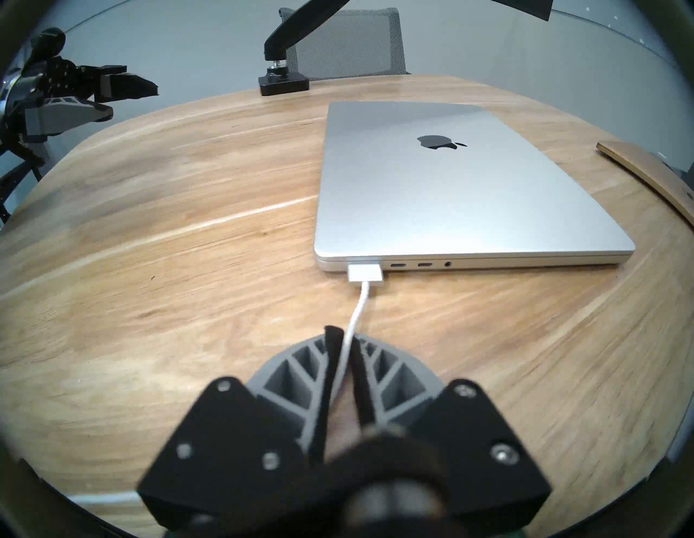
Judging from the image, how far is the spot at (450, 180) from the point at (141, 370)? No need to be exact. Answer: roughly 9 inches
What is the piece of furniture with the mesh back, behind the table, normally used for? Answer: Sitting on
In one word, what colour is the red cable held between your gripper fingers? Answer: White
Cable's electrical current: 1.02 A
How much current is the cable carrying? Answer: 1.02 A
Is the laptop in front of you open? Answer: No, its lid is closed.
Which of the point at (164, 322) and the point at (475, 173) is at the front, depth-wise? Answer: the point at (164, 322)
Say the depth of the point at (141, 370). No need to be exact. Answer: roughly 4 inches
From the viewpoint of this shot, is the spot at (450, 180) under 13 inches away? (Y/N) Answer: Y
